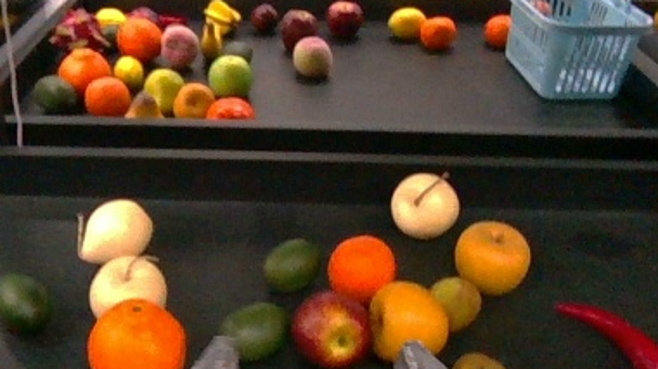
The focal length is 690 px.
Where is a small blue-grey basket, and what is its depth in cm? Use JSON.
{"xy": [579, 37], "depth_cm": 126.9}
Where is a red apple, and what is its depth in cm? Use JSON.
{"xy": [333, 330], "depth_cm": 69.8}
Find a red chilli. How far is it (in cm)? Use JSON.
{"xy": [629, 343], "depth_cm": 72.8}
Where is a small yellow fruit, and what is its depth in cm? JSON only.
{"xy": [407, 21], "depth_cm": 159.1}
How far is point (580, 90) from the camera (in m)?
1.328
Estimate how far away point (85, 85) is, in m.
1.303
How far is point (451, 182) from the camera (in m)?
0.977
